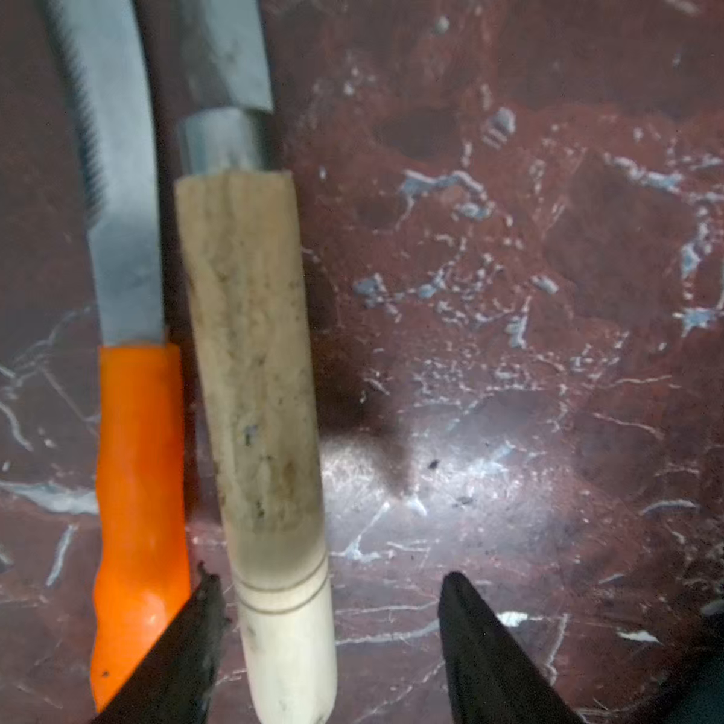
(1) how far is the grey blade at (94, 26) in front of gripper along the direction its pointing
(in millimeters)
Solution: Around 20 mm
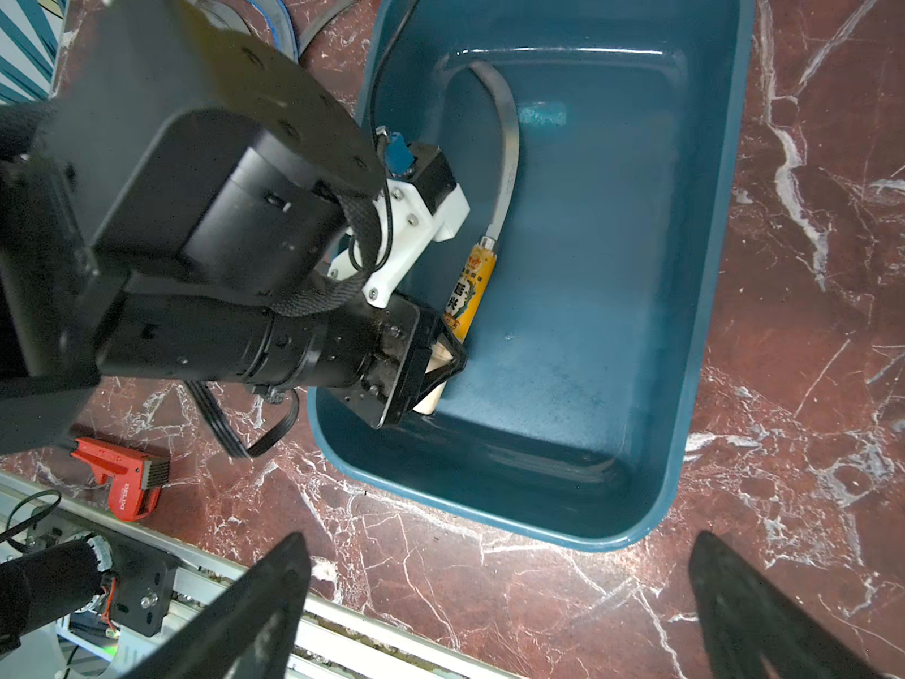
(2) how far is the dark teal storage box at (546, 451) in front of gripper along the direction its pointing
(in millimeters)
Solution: Around 167 mm
